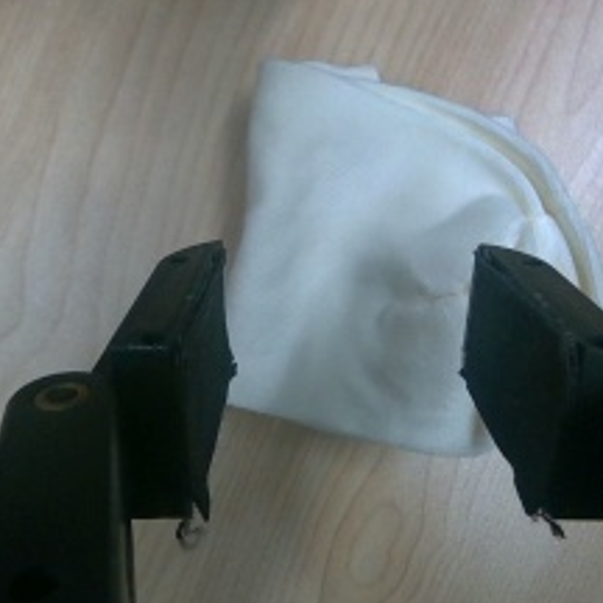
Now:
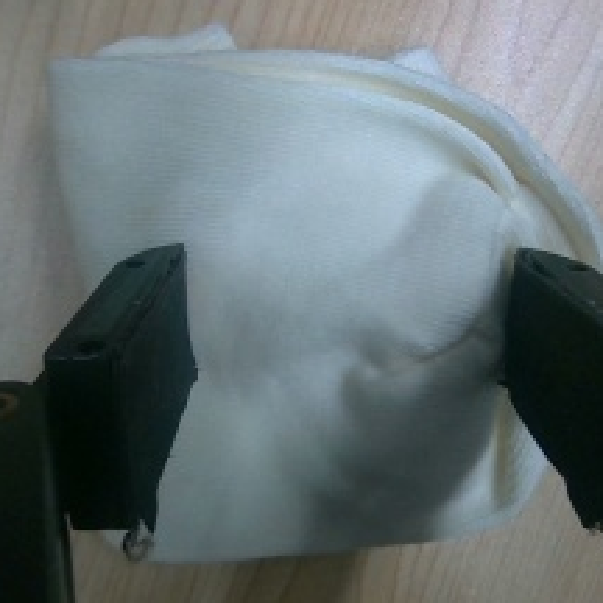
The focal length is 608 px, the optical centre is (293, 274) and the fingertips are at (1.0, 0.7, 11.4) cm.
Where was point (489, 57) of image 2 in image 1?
[550, 93]
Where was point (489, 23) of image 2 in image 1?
[551, 70]
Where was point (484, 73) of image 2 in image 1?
[545, 104]
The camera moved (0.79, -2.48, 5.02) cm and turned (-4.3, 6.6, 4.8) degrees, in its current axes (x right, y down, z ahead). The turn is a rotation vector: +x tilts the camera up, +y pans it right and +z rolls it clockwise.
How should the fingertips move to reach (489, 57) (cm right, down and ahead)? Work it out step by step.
Same point in image 1: (550, 93)
Lens distortion: small
Corrected for the turn = (550, 93) rotated by (4.3, -6.6, -4.8) degrees = (459, 32)
Parallax in x = 459 − 489 = -30 px
Pixels from centre = 459 − 293 = 166 px
Depth = (focal length × move right − pixels from centre × move ahead) / parallax = (608 × 0.79 − 166 × 5.02) / (-30) = (480.32 − 833.32) / (-30) = -353 / (-30) = 11.8 cm
Right of the camera = (x − centre x) × depth / focal length = (489 − 293) × 11.8 / 608 = 3.8 cm
Down from the camera = (y − centre y) × depth / focal length = (57 − 274) × 11.8 / 608 = -4.2 cm
From the fingertips = (right, down, depth) − fingertips = (3.8, -4.2, 11.8) − (1.0, 0.7, 11.4) = (2.8, -4.9, 0.4) cm
Is that point where the fingertips would close? no
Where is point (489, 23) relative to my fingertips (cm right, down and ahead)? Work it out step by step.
Same point in image 1: (551, 70)
Lens distortion: small
Corrected for the turn = (551, 70) rotated by (4.3, -6.6, -4.8) degrees = (459, 9)
Parallax in x = 459 − 489 = -30 px
Pixels from centre = 459 − 293 = 166 px
Depth = (focal length × move right − pixels from centre × move ahead) / parallax = (608 × 0.79 − 166 × 5.02) / (-30) = (480.32 − 833.32) / (-30) = -353 / (-30) = 11.8 cm
Right of the camera = (x − centre x) × depth / focal length = (489 − 293) × 11.8 / 608 = 3.8 cm
Down from the camera = (y − centre y) × depth / focal length = (23 − 274) × 11.8 / 608 = -4.9 cm
From the fingertips = (right, down, depth) − fingertips = (3.8, -4.9, 11.8) − (1.0, 0.7, 11.4) = (2.8, -5.6, 0.4) cm
Is that point where the fingertips would close? no
